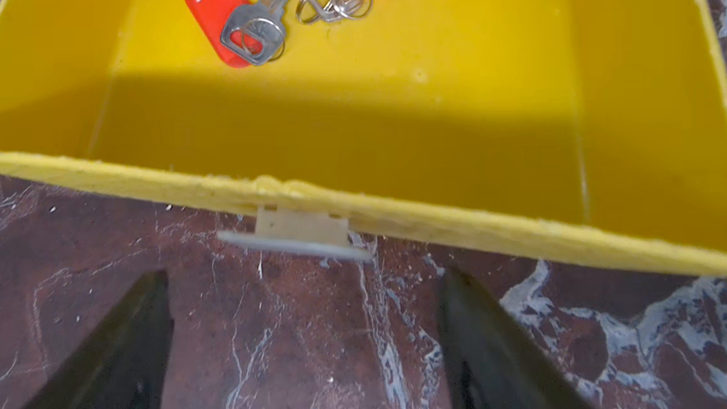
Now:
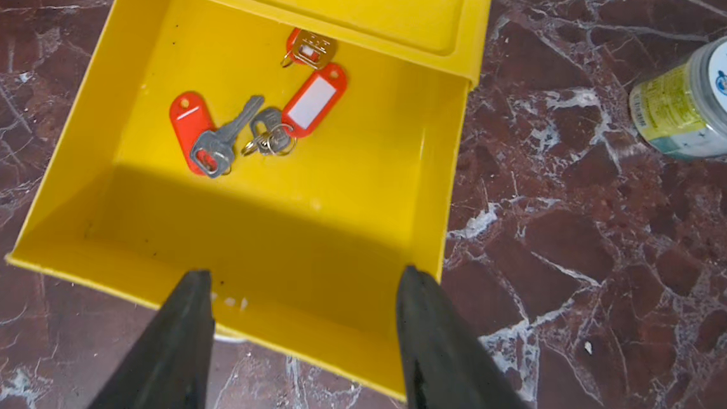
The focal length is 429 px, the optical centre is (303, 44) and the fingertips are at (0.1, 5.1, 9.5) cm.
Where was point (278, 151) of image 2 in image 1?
[349, 14]
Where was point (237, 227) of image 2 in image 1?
[304, 128]
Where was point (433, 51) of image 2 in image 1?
out of view
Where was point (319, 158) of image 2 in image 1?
[412, 13]
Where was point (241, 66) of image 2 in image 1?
out of view
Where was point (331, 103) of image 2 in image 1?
out of view
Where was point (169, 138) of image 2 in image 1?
[187, 29]
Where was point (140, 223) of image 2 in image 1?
[154, 148]
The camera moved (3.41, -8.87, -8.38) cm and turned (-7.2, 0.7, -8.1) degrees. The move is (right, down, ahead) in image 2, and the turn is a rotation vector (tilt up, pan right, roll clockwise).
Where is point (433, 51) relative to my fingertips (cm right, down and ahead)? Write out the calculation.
Match in image 1: out of view, so can't triangulate
Estimated depth ≈ 20.1 cm
Right of the camera = (x - centre x) * depth / focal length = (433 - 303) * 20.1 / 429 = 6.1 cm
Down from the camera = (y - centre y) * depth / focal length = (51 - 44) * 20.1 / 429 = 0.3 cm
Offset = (right, down, depth) - fingertips = (6.1, 0.3, 20.1) - (0.1, 5.1, 9.5) = (6.0, -4.8, 10.6) cm
Between the fingers? no
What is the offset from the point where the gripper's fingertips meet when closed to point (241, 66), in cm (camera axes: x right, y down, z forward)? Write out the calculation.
Match in image 1: out of view, so can't triangulate
Estimated depth ≈ 27.1 cm
Right of the camera = (x - centre x) * depth / focal length = (241 - 303) * 27.1 / 429 = -3.9 cm
Down from the camera = (y - centre y) * depth / focal length = (66 - 44) * 27.1 / 429 = 1.4 cm
Offset = (right, down, depth) - fingertips = (-3.9, 1.4, 27.1) - (0.1, 5.1, 9.5) = (-4.0, -3.7, 17.6) cm
Between the fingers? no
